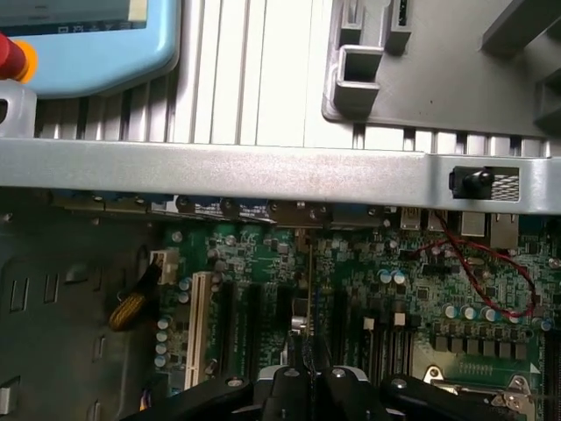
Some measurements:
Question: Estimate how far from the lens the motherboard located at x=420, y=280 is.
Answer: Around 24.6 centimetres.

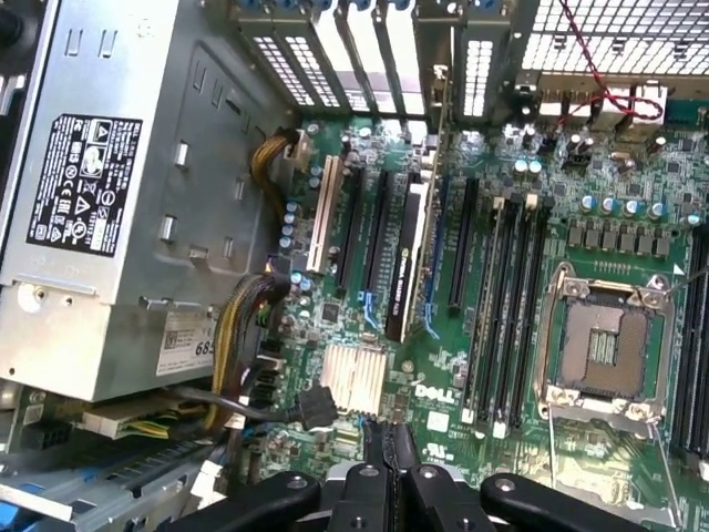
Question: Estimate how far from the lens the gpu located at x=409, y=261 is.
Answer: Around 23.8 centimetres.

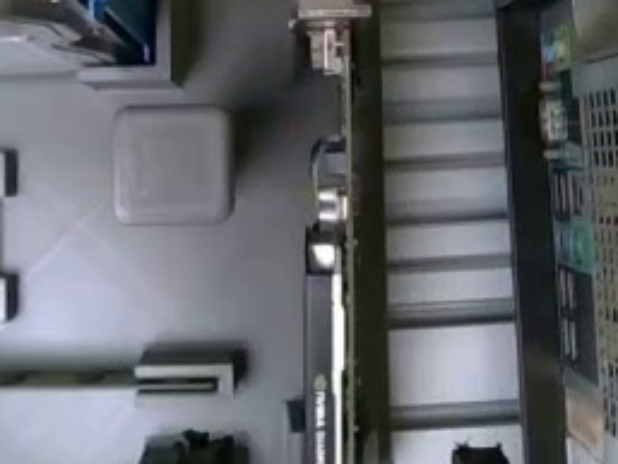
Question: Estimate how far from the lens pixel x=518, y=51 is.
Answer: Around 35.3 centimetres.

